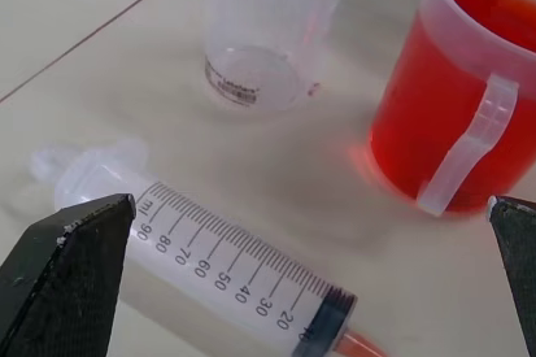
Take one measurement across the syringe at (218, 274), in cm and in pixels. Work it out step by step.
Actual size ≈ 3.4 cm
Edge pixels: (200, 301), (248, 232)
Size in pixels = sqrt((248 - 200)^2 + (301 - 232)^2) = 84 px
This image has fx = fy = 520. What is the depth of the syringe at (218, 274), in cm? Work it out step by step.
Distance = focal length * actual size / size in pixels = 520 * 3.4 / 84 = 21.0 cm
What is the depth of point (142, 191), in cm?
22.3
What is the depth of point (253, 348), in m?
0.218
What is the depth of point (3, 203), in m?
0.243
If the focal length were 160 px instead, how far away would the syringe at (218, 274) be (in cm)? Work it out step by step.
Distance = focal length * actual size / size in pixels = 160 * 3.4 / 84 = 6.5 cm
